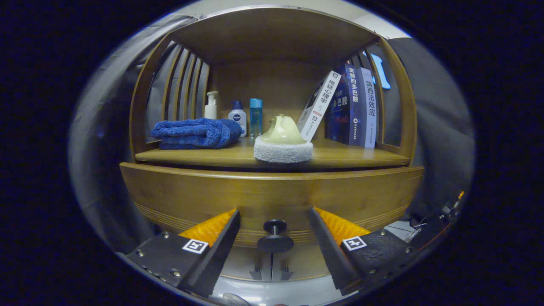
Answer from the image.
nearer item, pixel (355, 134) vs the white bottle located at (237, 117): Pixel (355, 134)
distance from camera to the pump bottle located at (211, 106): 40cm
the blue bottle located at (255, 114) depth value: 41cm
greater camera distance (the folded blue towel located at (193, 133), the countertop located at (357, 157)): The folded blue towel
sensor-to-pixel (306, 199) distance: 14cm
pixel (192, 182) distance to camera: 13cm
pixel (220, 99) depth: 47cm
